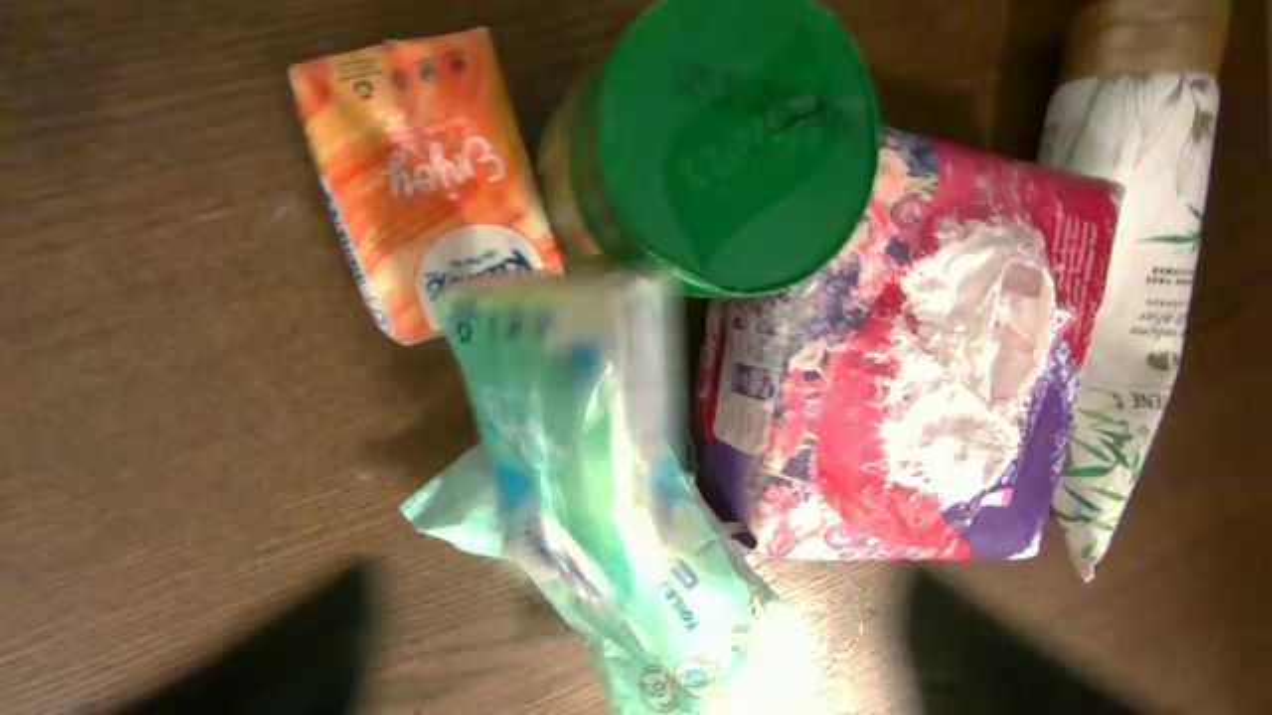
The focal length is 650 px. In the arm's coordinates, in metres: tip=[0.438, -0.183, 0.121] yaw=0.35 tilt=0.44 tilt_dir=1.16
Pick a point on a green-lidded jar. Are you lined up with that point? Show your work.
Green-lidded jar: at (708, 151)
Spot straight below the gripper: (514, 417)
Error right in the image ≈ 0.030 m
Error up in the image ≈ 0.072 m
Image right, in the arm's axes = (cos(yaw), sin(yaw)) = (cos(0.35), sin(0.35)) = (0.939, 0.343)
Image up, in the arm's axes = (-sin(yaw), cos(yaw)) = (-0.343, 0.939)
Move = error right · image right + error up · image up = 0.030 · (0.939, 0.343) + 0.072 · (-0.343, 0.939) = (0.003, 0.078) m
New position = tip + move = (0.438, -0.183) + (0.003, 0.078) = (0.441, -0.105) m
Distance to move = √(0.003² + 0.078²) = 0.078 m
Lined up (within 0.02 m)? 0.078 ≥ 0.02, so no
